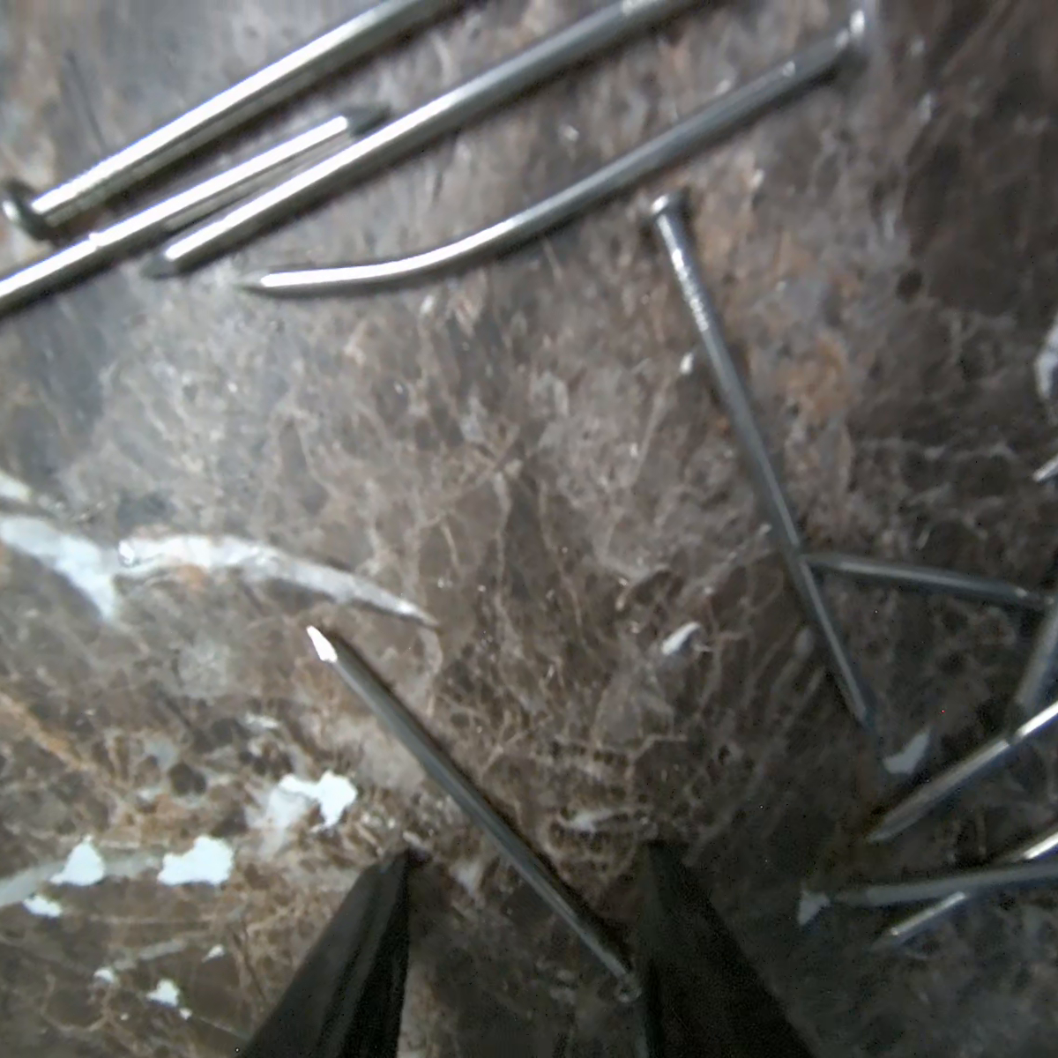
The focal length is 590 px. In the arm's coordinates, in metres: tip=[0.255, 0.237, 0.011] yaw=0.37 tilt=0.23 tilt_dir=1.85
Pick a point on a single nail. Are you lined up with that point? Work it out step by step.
Single nail: at (473, 807)
Where the gripper would land: (519, 878)
Gap right in the image: about -0.007 m
Gap up in the image: about 0.013 m
Image right, in the arm's axes = (cos(yaw), sin(yaw)) = (cos(0.37), sin(0.37)) = (0.932, 0.362)
Image up, in the arm's axes = (-sin(yaw), cos(yaw)) = (-0.362, 0.932)
Move = gap right * image right + gap up * image up = -0.007 * (0.932, 0.362) + 0.013 * (-0.362, 0.932) = (-0.011, 0.010) m
New position = tip + move = (0.255, 0.237) + (-0.011, 0.010) = (0.244, 0.247) m
Length of the move = sqrt((-0.011)^2 + 0.010^2) = 0.015 m
Lined up (within 0.02 m)? 0.015 < 0.02, so yes
